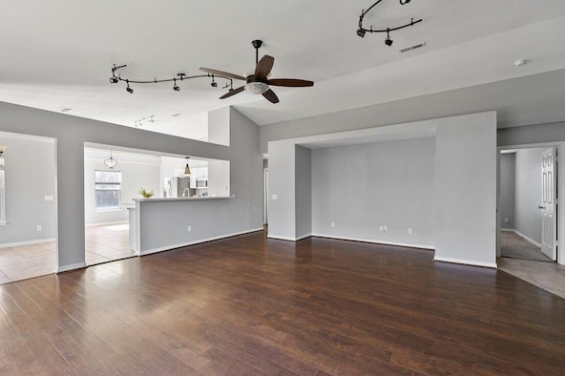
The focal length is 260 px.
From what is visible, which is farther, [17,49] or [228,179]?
[228,179]

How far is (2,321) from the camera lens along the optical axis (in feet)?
8.33

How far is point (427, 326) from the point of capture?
249 centimetres

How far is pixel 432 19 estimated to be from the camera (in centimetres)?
344

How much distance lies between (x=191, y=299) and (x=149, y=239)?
2709mm

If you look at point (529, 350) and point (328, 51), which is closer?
point (529, 350)

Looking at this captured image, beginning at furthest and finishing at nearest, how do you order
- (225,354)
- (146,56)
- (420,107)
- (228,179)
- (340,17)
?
(228,179) > (420,107) > (146,56) > (340,17) > (225,354)

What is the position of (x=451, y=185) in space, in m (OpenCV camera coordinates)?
(2.99, -0.03, 4.73)

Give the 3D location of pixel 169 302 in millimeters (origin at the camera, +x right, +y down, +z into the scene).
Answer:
(-1302, 1326, 2987)

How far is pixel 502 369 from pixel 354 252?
356cm

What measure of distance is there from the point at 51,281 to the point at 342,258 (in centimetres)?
462

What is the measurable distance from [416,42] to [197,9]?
3087mm

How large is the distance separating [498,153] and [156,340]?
6.42 metres

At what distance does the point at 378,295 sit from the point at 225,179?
206 inches

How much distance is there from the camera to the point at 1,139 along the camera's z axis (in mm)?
5930

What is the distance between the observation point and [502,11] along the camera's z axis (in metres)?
3.30

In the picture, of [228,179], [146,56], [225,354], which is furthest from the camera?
[228,179]

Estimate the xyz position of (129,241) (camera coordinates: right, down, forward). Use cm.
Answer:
(-366, 129, 621)

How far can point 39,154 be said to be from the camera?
251 inches

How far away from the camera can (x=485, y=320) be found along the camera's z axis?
2630 millimetres

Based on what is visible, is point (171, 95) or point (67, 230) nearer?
point (67, 230)

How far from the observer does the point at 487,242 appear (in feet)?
14.6

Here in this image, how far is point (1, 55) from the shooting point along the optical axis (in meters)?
3.60
